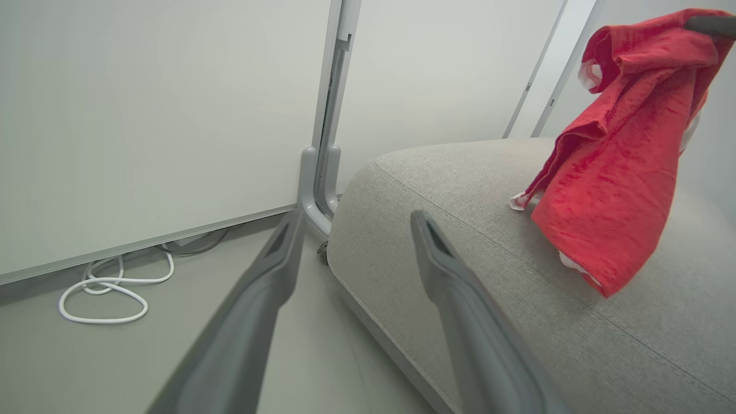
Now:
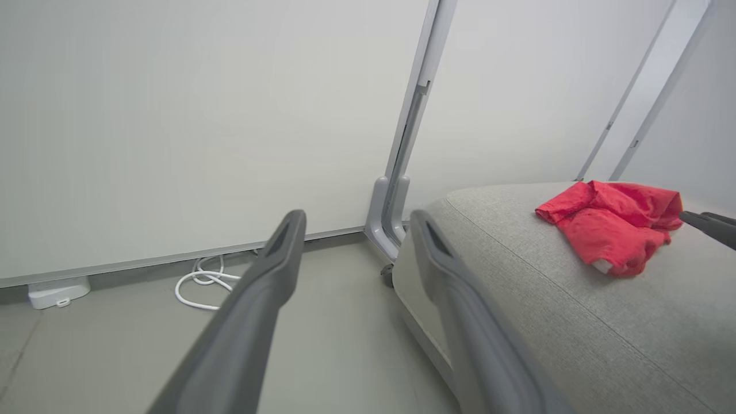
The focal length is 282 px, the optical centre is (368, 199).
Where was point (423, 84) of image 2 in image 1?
[344, 38]
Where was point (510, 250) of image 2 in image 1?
[444, 210]
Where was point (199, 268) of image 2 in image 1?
[90, 275]
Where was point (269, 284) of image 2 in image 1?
on the gripper
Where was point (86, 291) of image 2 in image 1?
out of view
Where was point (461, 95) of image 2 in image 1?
[386, 52]
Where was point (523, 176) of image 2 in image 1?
[454, 140]
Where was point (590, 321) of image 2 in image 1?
[528, 276]
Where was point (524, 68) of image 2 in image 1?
[449, 24]
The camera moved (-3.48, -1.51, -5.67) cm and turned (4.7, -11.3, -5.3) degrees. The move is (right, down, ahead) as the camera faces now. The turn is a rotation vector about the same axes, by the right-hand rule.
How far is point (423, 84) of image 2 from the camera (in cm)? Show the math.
Same point in image 1: (344, 38)
Lens distortion: small
Corrected for the turn = (344, 38) rotated by (-4.7, 11.3, 5.3) degrees = (413, 67)
Parallax in y = 67 - 84 = -17 px
Pixels from centre = 67 - 199 = -132 px
Depth = (focal length * move down - pixels from centre * move ahead) / parallax = (282 * (-1.51) - (-132) * (-5.67)) / (-17) = (-425.82 - 748.44) / (-17) = -1174.26 / (-17) = 69.1 cm
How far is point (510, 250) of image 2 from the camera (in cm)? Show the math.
Same point in image 1: (444, 210)
Lens distortion: small
Corrected for the turn = (444, 210) rotated by (-4.7, 11.3, 5.3) degrees = (506, 245)
Parallax in y = 245 - 250 = -5 px, too small to triangulate
Depth: about 38.5 cm
